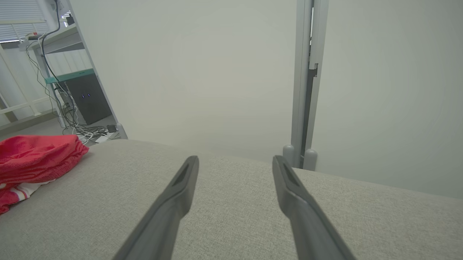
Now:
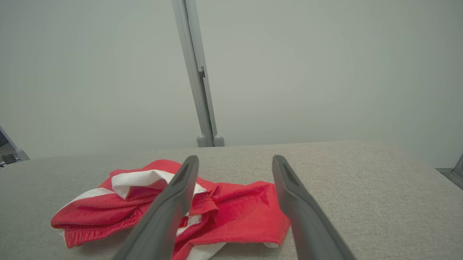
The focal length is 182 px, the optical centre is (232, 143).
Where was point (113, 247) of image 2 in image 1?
out of view
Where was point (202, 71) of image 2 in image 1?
[314, 69]
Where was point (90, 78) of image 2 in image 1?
[189, 68]
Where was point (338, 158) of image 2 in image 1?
out of view
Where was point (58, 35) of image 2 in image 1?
[168, 21]
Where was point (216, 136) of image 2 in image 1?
[309, 151]
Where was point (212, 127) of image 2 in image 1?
[306, 139]
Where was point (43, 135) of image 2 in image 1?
[140, 115]
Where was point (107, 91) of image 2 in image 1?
[202, 82]
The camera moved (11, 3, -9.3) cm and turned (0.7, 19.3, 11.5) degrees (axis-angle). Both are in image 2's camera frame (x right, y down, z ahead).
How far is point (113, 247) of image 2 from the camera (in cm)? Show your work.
Same point in image 1: out of view, so can't triangulate
Depth ≈ 22.0 cm
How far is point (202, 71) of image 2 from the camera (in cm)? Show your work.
Same point in image 1: (314, 69)
Lens distortion: small
Corrected for the turn = (314, 69) rotated by (-0.7, -19.3, -11.5) degrees = (234, 69)
Parallax in x = 234 - 202 = 32 px
Pixels from centre = 234 - 232 = 2 px
Depth = (focal length · move right - pixels from centre · move ahead) / parallax = (182 · 11 - 2 · (-9.3)) / 32 = (2002 - (-18.6)) / 32 = 2020.6 / 32 = 63.1 cm
